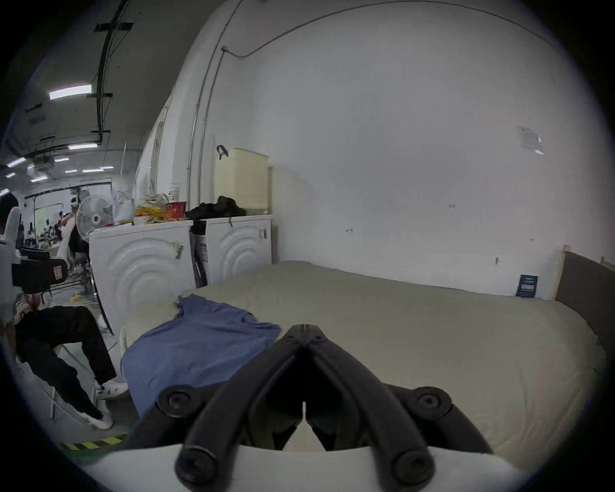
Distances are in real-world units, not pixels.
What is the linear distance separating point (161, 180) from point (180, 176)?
0.477m

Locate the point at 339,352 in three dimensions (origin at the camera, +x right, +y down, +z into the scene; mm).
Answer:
(15, 50, 76)

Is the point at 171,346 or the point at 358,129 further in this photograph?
the point at 358,129

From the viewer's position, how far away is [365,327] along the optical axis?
0.542m

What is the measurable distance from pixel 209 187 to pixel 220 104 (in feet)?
3.450

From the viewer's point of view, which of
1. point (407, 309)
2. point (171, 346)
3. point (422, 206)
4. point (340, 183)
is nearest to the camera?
point (171, 346)

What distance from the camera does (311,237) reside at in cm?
135.5

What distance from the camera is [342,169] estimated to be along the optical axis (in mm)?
1148

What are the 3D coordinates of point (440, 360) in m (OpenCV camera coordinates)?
(0.356, 0.306, 0.339)

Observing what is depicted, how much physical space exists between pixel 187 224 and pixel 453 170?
1505 millimetres

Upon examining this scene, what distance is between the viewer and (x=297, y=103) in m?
1.243

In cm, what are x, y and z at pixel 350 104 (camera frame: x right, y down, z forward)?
(30.3, -101.0, 101.6)

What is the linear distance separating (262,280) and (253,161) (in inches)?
34.83

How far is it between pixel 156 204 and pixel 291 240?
103.0cm

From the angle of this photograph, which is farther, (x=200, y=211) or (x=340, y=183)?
(x=340, y=183)

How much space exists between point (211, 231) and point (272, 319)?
2.155 feet

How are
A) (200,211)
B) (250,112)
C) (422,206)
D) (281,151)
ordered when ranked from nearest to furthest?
(422,206)
(200,211)
(281,151)
(250,112)

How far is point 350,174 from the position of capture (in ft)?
3.682

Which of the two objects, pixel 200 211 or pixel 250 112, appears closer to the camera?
pixel 200 211

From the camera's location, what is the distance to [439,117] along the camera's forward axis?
0.723 metres

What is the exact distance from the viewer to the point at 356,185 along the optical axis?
1.112m

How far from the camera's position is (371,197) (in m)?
1.071

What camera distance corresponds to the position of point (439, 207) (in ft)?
2.777
